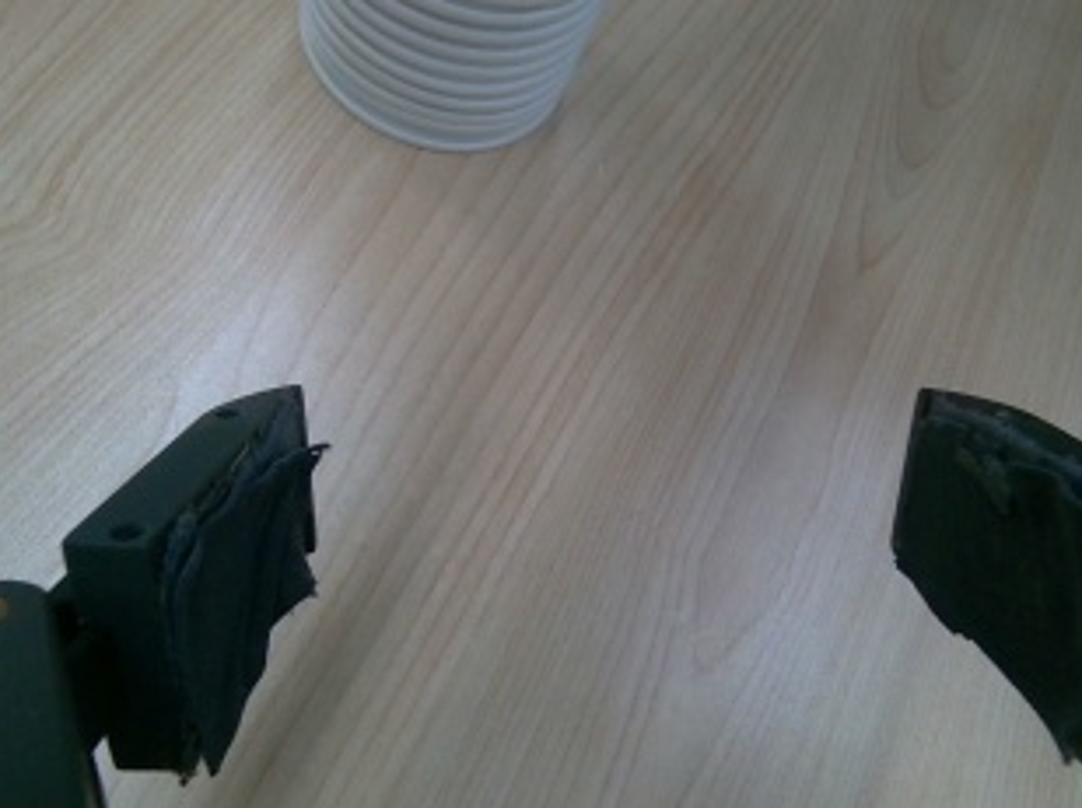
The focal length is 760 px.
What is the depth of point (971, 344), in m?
0.226
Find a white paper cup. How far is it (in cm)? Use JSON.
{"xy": [449, 71], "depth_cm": 17.0}
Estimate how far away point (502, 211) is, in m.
0.195
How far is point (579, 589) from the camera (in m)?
0.171
